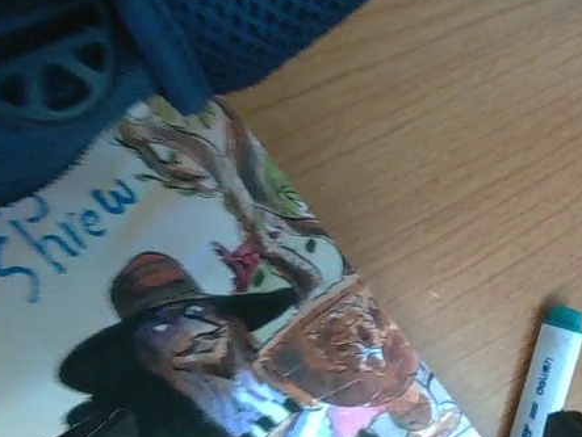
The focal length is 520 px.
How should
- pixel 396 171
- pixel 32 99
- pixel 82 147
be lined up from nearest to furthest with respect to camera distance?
pixel 32 99
pixel 82 147
pixel 396 171

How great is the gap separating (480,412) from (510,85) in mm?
108

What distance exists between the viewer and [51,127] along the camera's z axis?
0.10m

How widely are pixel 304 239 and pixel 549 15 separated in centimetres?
11.6

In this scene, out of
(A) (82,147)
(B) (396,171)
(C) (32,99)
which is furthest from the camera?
(B) (396,171)

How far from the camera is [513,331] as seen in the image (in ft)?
0.53

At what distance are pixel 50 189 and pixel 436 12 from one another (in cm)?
12.7

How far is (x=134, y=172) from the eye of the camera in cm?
14.0

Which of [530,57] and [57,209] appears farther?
[530,57]

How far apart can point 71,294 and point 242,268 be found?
4.5 cm

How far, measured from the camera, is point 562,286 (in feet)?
0.54

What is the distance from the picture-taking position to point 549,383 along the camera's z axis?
0.15m

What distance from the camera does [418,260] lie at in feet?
0.53

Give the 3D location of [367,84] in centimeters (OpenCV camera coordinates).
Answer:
(2.4, -4.2, 16.2)

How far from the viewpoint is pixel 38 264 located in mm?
137

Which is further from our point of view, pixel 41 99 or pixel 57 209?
pixel 57 209

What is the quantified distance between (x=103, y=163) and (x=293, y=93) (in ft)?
0.19

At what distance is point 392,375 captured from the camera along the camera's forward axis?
140 millimetres

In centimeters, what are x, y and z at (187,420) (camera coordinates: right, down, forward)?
(-2.8, 5.5, 13.7)

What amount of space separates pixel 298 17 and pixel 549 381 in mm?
131

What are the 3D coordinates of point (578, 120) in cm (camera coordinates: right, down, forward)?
(9.8, -3.4, 17.0)

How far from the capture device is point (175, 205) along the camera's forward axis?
0.460 ft

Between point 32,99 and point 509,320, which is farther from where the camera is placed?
point 509,320
